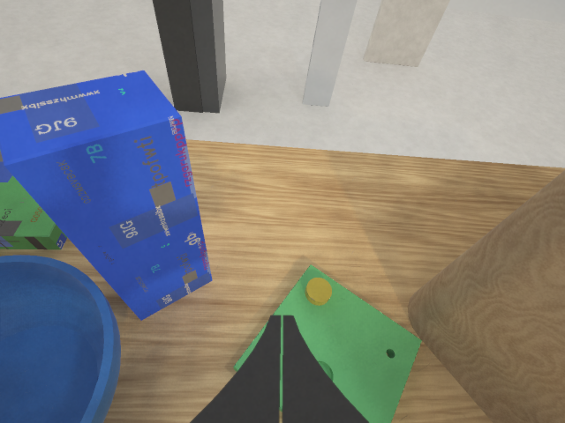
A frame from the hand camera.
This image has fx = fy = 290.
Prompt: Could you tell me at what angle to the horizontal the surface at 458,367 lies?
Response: 90°

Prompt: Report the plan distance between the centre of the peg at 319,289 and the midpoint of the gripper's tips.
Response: 0.065 m

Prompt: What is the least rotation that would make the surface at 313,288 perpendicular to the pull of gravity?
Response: 0°

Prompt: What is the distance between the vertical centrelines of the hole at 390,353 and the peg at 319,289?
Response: 0.067 m

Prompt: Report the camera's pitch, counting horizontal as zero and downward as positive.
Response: 52°

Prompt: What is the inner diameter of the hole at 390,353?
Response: 0.006 m

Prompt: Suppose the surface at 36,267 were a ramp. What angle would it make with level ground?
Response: 85°

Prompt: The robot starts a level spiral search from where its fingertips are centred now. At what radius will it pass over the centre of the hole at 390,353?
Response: 0.090 m

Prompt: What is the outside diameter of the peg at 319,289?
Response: 0.020 m

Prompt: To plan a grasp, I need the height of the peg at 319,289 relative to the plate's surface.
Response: 0.007 m

